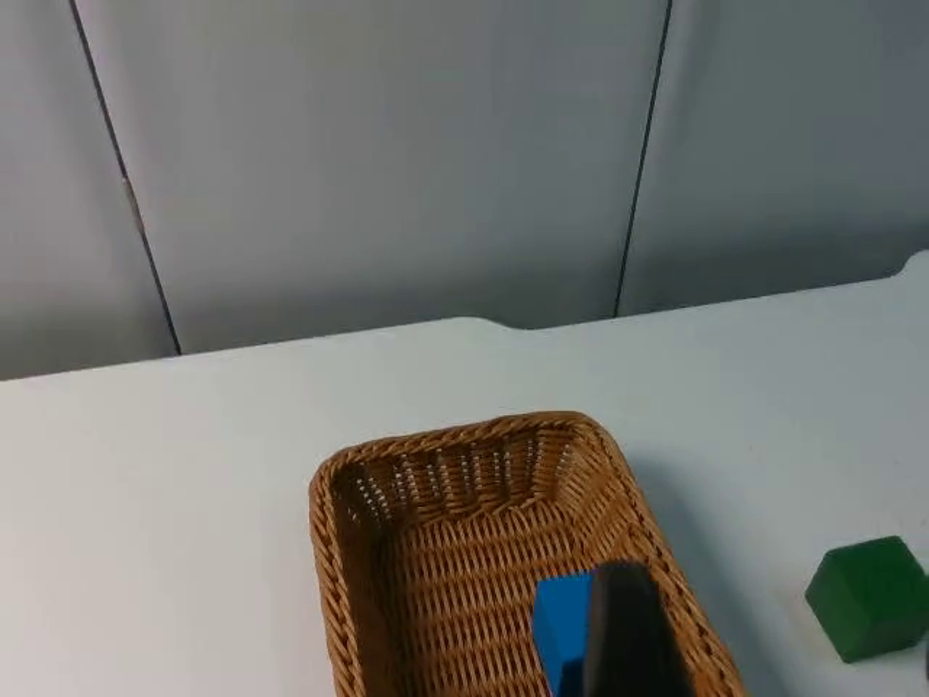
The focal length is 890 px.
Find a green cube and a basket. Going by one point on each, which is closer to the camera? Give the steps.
Green cube: at (871, 596), depth ≈ 51.2 cm
Basket: at (466, 436), depth ≈ 58.0 cm
Depths: 51.2 < 58.0
Closer to the camera: green cube
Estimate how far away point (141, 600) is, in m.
0.565
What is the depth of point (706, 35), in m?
0.663
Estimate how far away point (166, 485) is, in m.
0.631
